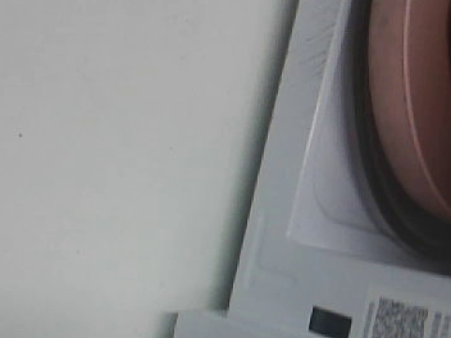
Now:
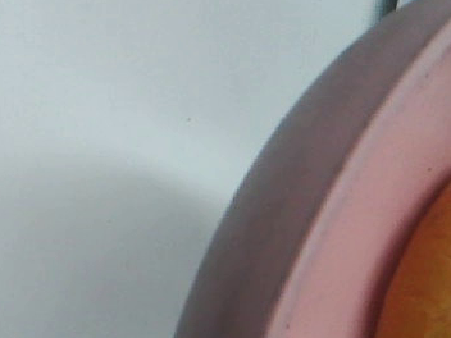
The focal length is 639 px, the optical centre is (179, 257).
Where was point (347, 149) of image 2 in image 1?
moved
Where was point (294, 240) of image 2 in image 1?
moved
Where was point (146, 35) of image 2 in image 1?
out of view
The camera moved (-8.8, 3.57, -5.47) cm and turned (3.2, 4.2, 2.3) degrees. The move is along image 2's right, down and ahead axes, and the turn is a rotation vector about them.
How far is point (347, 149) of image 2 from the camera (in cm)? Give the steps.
In image 1: it moved, so can't triangulate
Estimated depth ≈ 8.3 cm
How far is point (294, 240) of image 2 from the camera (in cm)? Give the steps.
In image 1: it moved, so can't triangulate
Estimated depth ≈ 8.1 cm
